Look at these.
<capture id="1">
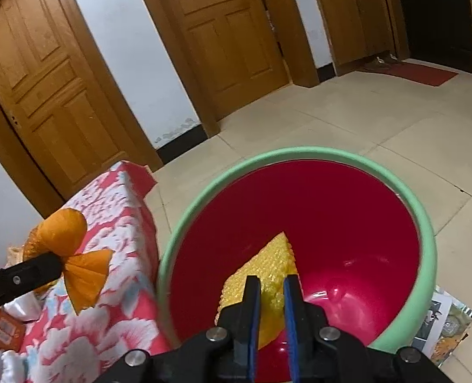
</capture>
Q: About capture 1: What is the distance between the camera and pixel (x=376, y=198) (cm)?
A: About 23.1 cm.
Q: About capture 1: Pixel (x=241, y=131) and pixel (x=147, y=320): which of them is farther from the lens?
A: Pixel (x=241, y=131).
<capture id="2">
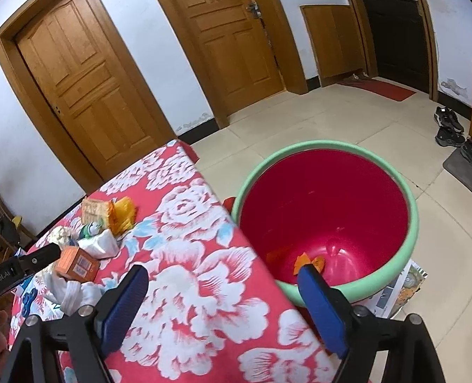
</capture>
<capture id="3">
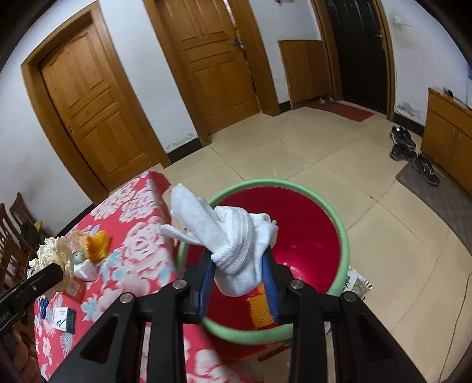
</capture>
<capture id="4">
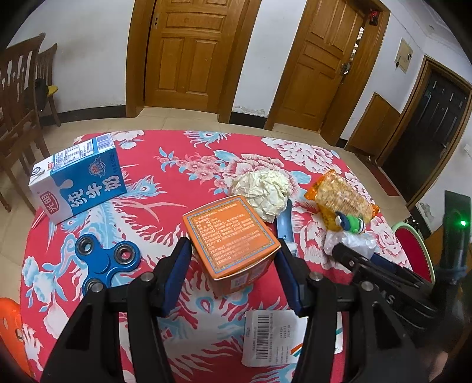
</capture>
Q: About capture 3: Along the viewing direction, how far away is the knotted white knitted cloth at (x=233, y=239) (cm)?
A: About 10.3 cm.
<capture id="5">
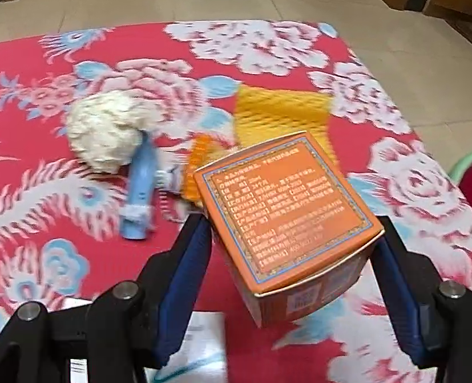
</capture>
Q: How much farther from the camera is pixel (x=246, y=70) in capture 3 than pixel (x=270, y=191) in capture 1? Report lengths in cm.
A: 138.0 cm.
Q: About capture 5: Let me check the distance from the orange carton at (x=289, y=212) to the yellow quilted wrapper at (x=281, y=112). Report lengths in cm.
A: About 18.7 cm.
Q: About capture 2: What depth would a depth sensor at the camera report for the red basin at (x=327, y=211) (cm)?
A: About 39.7 cm.
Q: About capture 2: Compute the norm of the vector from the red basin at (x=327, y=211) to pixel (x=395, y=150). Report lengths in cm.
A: About 98.3 cm.
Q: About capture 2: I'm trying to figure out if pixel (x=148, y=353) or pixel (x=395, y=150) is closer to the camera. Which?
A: Pixel (x=148, y=353).
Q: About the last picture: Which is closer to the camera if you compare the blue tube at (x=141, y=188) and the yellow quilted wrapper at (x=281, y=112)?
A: The blue tube.
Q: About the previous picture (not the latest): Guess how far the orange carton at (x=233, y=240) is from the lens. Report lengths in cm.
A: About 10.1 cm.
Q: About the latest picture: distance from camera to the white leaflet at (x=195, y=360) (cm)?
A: About 16.8 cm.
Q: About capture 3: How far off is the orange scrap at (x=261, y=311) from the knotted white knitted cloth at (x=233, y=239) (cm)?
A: About 33.7 cm.
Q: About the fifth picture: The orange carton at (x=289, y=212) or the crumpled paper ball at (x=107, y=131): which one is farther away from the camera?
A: The crumpled paper ball.
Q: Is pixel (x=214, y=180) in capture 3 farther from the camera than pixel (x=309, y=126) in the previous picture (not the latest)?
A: No.
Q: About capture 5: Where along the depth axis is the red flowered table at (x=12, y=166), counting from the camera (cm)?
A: About 23.5 cm.
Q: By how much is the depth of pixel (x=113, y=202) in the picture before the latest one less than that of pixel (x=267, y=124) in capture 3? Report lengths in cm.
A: 158.0 cm.
